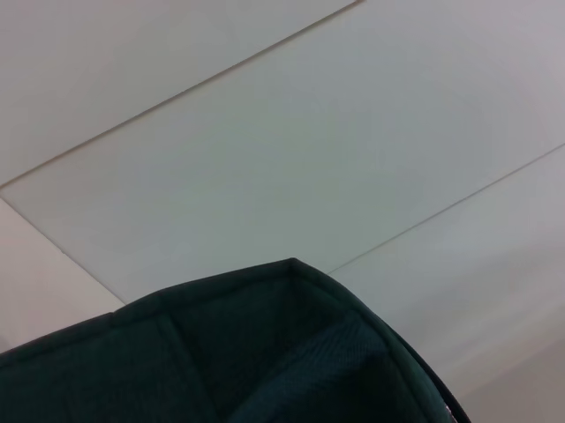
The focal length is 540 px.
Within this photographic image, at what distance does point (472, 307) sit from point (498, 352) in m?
0.414

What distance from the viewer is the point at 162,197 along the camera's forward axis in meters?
0.493

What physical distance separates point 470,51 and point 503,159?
22.2cm

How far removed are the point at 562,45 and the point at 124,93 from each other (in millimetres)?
459

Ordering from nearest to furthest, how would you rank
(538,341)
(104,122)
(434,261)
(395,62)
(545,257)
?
(104,122) → (395,62) → (434,261) → (545,257) → (538,341)

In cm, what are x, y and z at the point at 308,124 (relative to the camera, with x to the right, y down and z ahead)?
(2.9, -8.3, 50.1)

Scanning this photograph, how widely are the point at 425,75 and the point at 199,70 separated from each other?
230 millimetres

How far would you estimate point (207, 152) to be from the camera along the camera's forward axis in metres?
0.475

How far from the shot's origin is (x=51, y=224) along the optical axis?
0.464 m

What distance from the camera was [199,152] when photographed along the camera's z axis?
471mm

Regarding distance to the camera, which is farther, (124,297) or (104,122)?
(124,297)

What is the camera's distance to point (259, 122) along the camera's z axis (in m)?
0.475

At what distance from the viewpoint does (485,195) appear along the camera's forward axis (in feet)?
2.450

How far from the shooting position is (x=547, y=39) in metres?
0.557

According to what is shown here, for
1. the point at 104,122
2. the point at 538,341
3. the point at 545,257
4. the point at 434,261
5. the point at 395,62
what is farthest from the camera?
the point at 538,341

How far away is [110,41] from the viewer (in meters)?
0.367

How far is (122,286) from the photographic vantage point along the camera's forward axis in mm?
566

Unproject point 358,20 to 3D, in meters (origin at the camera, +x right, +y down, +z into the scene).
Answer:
(0.066, -0.157, 0.440)

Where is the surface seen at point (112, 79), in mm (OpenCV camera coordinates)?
(-118, -96, 387)

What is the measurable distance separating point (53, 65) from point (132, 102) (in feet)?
0.204

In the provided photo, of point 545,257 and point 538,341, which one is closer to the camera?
point 545,257

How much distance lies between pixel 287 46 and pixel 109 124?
5.96 inches

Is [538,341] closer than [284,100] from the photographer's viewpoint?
No
